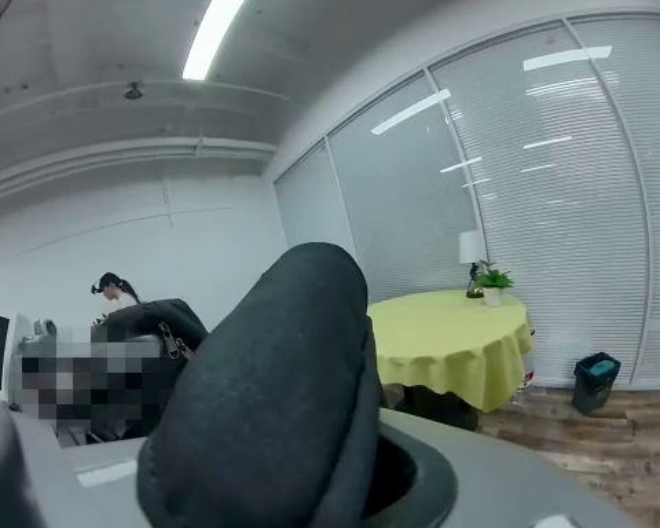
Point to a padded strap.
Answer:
(277, 464)

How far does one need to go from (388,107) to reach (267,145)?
1.63 meters

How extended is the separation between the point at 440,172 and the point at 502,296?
0.96 meters

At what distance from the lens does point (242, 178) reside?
2.77 m

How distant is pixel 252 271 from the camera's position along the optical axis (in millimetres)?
2609

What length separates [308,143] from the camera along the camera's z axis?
7.274 feet

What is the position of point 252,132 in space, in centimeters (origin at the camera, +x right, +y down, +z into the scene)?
(-110.5, -192.4, 272.1)

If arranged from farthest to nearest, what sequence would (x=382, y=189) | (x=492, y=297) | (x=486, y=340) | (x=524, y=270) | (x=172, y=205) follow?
1. (x=172, y=205)
2. (x=382, y=189)
3. (x=524, y=270)
4. (x=492, y=297)
5. (x=486, y=340)

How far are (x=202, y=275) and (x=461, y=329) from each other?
2.55 metres

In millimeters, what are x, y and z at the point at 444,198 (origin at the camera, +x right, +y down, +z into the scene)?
(812, -483, 1367)

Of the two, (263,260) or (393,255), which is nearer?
(393,255)

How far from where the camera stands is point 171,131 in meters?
1.95

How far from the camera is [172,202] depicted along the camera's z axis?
85.10 inches

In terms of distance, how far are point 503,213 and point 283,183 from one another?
2.43 metres

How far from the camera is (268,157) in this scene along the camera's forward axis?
2.74 meters

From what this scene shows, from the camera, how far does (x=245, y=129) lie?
2.65 metres

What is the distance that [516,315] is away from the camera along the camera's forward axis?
68.6 cm

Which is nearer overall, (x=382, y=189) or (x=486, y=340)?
(x=486, y=340)
